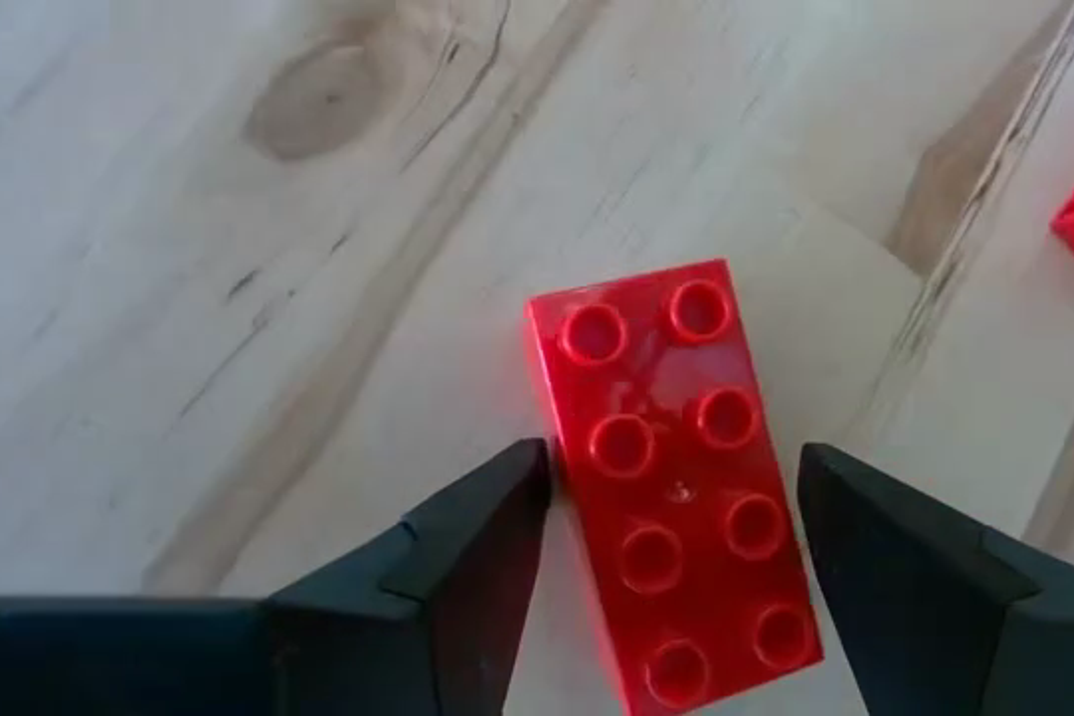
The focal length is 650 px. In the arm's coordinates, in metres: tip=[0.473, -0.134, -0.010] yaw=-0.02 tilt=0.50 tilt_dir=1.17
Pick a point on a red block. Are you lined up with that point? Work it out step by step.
Red block: pixel (677, 484)
Spot straight below the gripper: (683, 476)
Error right in the picture: about -0.008 m
Error up in the picture: about 0.000 m
Picture right, in the arm's axes = (cos(yaw), sin(yaw)) = (cos(-0.02), sin(-0.02)) = (1.000, -0.020)
Picture up, in the arm's axes = (-sin(yaw), cos(yaw)) = (0.020, 1.000)
Move = error right * picture right + error up * picture up = -0.008 * (1.000, -0.020) + 0.000 * (0.020, 1.000) = (-0.008, 0.000) m
New position = tip + move = (0.473, -0.134) + (-0.008, 0.000) = (0.465, -0.134) m
Length of the move = sqrt((-0.008)^2 + 0.000^2) = 0.008 m
Lined up (within 0.02 m)? 0.008 < 0.02, so yes
